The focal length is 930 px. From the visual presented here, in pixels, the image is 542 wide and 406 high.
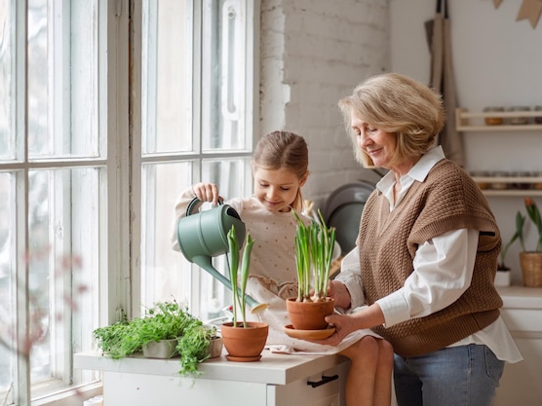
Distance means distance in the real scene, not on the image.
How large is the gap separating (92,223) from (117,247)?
0.38 ft

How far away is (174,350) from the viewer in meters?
2.37

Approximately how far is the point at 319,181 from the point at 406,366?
135 centimetres

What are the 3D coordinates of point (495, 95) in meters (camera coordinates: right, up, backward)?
(1.05, 0.50, -4.34)

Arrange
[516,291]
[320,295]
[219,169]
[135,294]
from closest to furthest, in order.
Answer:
[320,295]
[135,294]
[219,169]
[516,291]

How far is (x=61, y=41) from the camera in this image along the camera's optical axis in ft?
8.62

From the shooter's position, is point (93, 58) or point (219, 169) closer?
point (93, 58)

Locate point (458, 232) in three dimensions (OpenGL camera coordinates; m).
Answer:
(0.48, -0.07, -2.37)

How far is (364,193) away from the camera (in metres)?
3.78

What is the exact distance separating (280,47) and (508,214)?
1.47 metres

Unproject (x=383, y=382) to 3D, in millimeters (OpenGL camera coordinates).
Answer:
(306, -488, -2523)

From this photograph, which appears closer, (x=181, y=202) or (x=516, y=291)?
(x=181, y=202)

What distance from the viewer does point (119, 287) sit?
2844 mm

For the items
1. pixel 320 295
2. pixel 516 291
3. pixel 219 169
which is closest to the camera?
pixel 320 295

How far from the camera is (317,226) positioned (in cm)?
242

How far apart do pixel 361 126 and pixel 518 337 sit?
1.81m

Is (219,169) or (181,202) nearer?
(181,202)

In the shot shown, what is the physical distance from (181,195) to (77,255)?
37 cm

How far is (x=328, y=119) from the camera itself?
3.96 m

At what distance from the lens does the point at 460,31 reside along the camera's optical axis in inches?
173

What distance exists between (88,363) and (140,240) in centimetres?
56

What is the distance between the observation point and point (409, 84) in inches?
99.1

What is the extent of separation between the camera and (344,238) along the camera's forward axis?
3.83m
